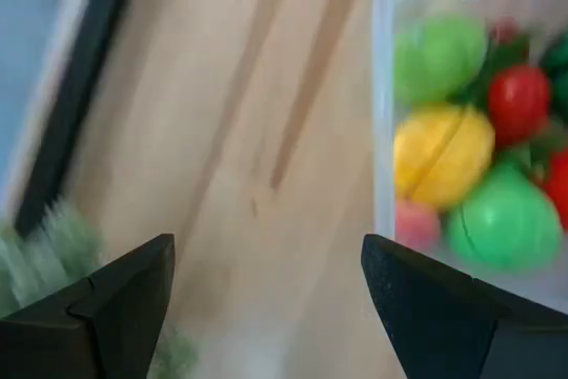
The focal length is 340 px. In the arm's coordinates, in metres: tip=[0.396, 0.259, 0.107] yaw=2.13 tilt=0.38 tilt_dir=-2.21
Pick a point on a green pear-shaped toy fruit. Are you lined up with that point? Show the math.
Green pear-shaped toy fruit: pixel (503, 225)
Where the gripper would land: (287, 222)
Error right in the picture: about 0.103 m
Error up in the picture: about 0.003 m
Picture right, in the arm's axes = (cos(yaw), sin(yaw)) = (cos(2.13), sin(2.13)) = (-0.531, 0.848)
Picture up, in the arm's axes = (-sin(yaw), cos(yaw)) = (-0.848, -0.531)
Move = error right * picture right + error up * picture up = 0.103 * (-0.531, 0.848) + 0.003 * (-0.848, -0.531) = (-0.057, 0.086) m
Goal = tip + move = (0.396, 0.259) + (-0.057, 0.086) = (0.339, 0.345) m
Distance to move = sqrt((-0.057)^2 + 0.086^2) = 0.103 m
Lined up (within 0.02 m)? 0.103 >= 0.02, so no
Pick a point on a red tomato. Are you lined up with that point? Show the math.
Red tomato: pixel (520, 91)
Where the gripper would land: (287, 222)
Error right in the picture: about 0.112 m
Error up in the picture: about 0.067 m
Picture right, in the arm's axes = (cos(yaw), sin(yaw)) = (cos(2.13), sin(2.13)) = (-0.531, 0.848)
Picture up, in the arm's axes = (-sin(yaw), cos(yaw)) = (-0.848, -0.531)
Move = error right * picture right + error up * picture up = 0.112 * (-0.531, 0.848) + 0.067 * (-0.848, -0.531) = (-0.116, 0.059) m
Goal = tip + move = (0.396, 0.259) + (-0.116, 0.059) = (0.280, 0.318) m
Distance to move = sqrt((-0.116)^2 + 0.059^2) = 0.130 m
Lined up (within 0.02 m)? 0.130 >= 0.02, so no
